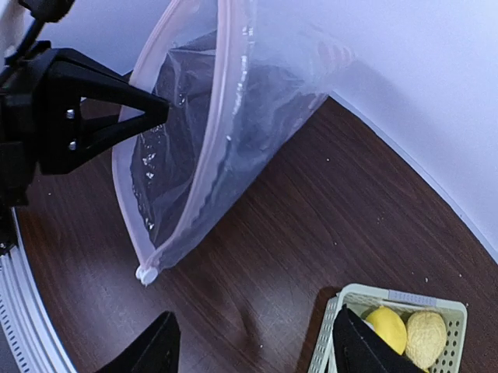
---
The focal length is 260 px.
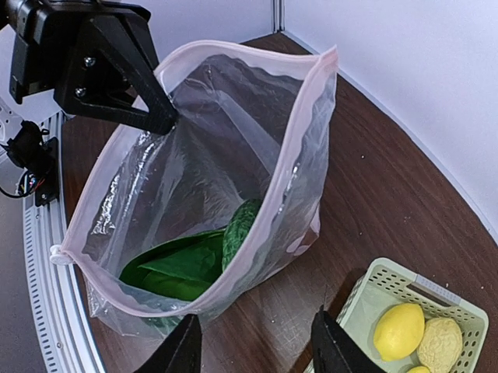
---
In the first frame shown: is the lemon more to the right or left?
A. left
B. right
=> B.
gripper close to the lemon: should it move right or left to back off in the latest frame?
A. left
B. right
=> A.
